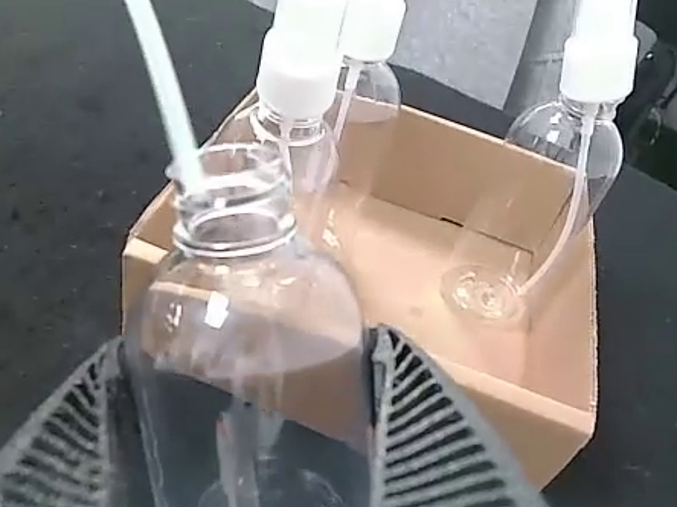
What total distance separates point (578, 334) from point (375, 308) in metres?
0.082

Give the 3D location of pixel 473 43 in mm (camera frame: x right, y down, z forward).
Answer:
(125, -197, 659)

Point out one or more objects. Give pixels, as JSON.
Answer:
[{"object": "clear open-necked bottle", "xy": [246, 387]}, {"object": "tube", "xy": [145, 35]}]

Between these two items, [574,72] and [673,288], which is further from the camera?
[673,288]

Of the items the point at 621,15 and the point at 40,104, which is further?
the point at 40,104

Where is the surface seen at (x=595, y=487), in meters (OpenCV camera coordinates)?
(0.092, 0.084, 0.260)

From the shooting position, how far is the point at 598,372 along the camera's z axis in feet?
0.995

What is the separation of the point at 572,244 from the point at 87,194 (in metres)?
0.208

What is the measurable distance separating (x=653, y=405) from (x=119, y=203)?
24.1cm

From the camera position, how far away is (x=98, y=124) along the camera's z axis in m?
0.340

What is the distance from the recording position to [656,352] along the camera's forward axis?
32.0 centimetres

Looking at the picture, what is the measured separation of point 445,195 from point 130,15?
0.233 meters

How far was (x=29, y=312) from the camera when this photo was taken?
250 millimetres

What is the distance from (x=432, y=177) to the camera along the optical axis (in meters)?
0.332

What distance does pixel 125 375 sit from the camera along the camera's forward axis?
0.116 metres

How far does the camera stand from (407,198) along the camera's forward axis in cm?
34.4

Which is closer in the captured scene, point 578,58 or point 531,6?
point 578,58

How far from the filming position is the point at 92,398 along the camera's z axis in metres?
0.108
